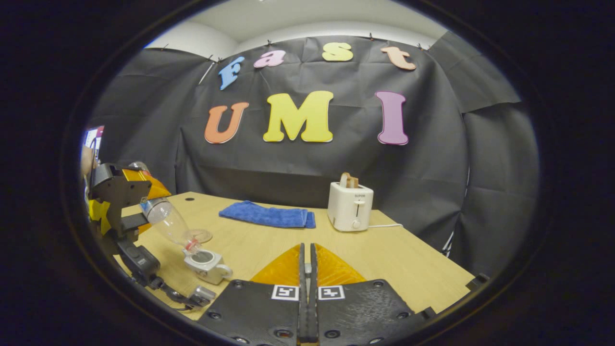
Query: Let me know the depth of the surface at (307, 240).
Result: about 44.4 cm
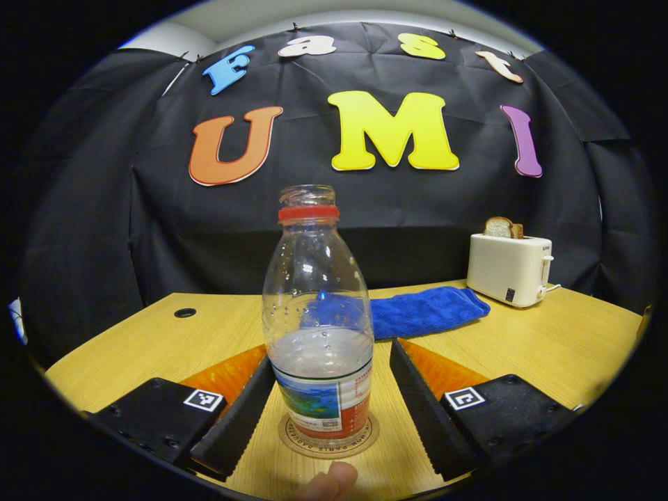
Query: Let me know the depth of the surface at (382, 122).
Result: about 47.0 cm
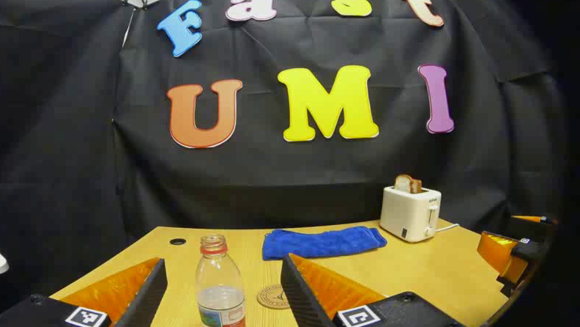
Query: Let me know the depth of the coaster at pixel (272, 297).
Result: about 37.5 cm
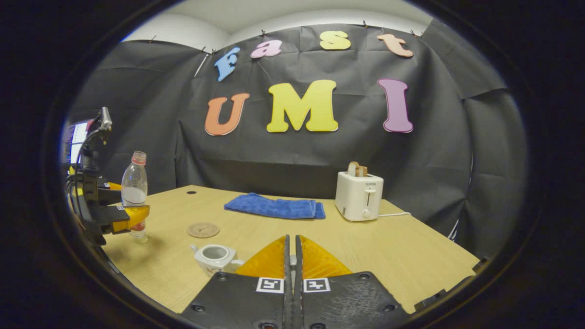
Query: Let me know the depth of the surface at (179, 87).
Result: about 82.2 cm
